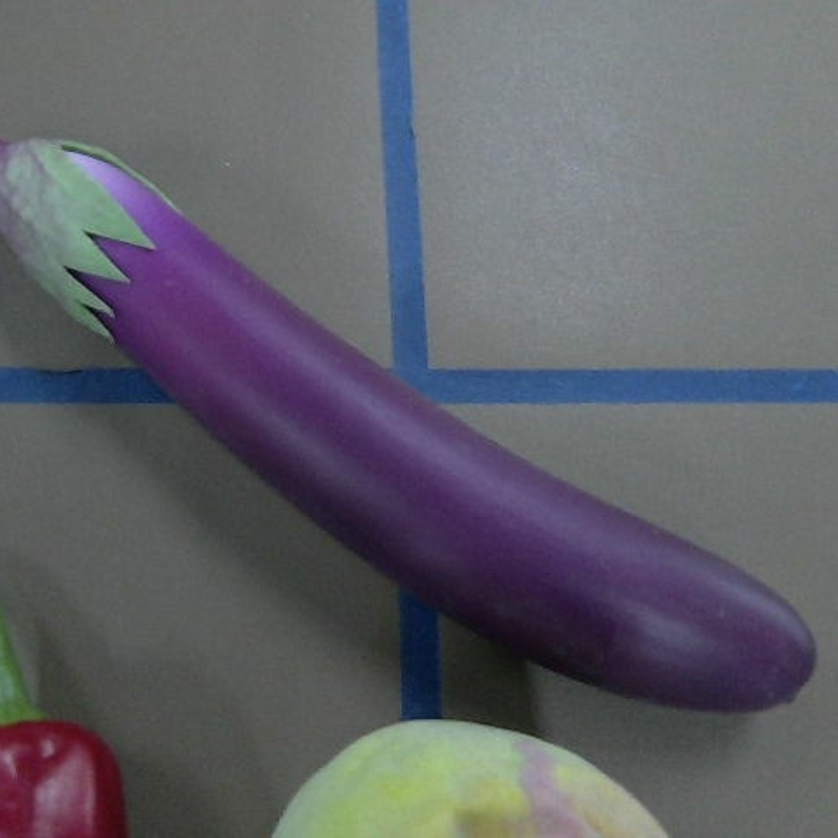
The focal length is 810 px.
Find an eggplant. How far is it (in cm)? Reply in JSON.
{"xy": [603, 597], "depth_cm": 17.2}
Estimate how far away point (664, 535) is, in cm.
18.3
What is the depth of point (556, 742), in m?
0.20
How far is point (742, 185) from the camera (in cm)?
24.0
